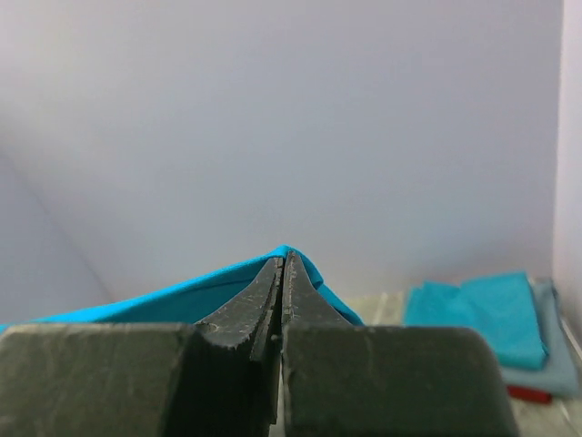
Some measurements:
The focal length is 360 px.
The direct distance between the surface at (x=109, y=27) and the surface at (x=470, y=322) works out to 0.862 meters.
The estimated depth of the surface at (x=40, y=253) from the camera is 0.921 meters.
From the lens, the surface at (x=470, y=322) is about 0.633 meters away.
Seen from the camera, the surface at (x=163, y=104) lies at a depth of 0.736 meters.
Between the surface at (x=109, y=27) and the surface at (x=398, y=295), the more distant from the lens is the surface at (x=398, y=295).
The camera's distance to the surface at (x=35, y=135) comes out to 0.837 meters.
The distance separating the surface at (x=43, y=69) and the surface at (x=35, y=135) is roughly 0.172 meters.
